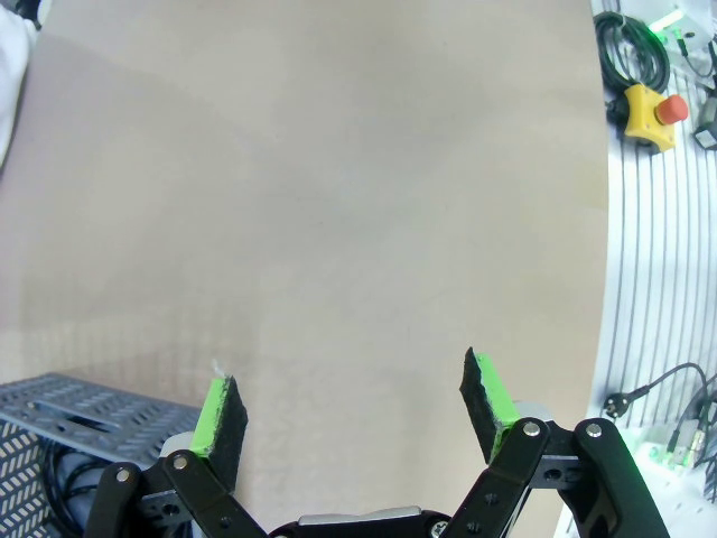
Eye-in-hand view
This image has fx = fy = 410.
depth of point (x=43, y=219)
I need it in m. 0.290
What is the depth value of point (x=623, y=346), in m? 0.474
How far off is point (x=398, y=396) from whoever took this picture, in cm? 31.1
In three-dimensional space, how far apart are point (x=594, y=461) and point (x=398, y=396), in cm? 24.2
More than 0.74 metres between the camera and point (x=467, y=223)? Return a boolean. False
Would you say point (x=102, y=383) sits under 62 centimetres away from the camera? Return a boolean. True
